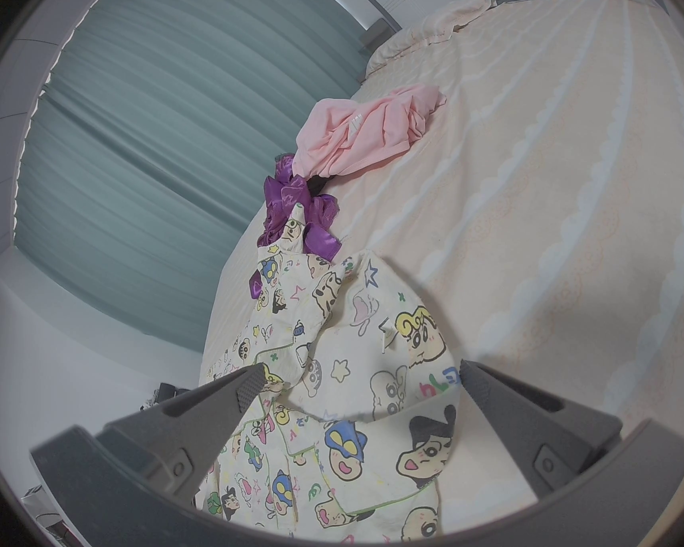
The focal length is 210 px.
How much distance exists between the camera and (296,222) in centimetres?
33.6

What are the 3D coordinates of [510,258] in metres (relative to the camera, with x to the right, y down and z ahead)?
(0.111, -0.009, 0.110)

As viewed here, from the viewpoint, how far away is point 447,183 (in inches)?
7.08

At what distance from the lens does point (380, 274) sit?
0.554 ft

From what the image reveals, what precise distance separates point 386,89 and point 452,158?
550 millimetres

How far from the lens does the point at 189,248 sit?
142.3 cm

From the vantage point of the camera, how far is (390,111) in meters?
0.237

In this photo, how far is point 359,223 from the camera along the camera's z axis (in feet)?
0.902

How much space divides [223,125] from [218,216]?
2.070 ft

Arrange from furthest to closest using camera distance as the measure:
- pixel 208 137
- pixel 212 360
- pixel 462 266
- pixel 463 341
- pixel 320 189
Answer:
1. pixel 208 137
2. pixel 212 360
3. pixel 320 189
4. pixel 462 266
5. pixel 463 341

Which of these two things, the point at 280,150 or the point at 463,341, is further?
the point at 280,150

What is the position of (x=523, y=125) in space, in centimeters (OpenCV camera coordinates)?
(17.6, -14.4, 12.6)

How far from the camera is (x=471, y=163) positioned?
6.44 inches

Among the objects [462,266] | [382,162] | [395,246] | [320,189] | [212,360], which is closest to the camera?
[462,266]

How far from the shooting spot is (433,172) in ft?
0.666

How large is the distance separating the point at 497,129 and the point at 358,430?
0.291 meters

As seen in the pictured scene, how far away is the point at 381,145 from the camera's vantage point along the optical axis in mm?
273

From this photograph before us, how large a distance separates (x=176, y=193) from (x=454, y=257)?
172.2cm

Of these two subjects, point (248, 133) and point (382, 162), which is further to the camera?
point (248, 133)

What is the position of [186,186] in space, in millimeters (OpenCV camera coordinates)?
(-1097, -586, 1180)

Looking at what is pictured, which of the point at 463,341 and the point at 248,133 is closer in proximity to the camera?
the point at 463,341

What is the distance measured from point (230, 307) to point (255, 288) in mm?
279

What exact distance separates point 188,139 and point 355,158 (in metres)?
1.439
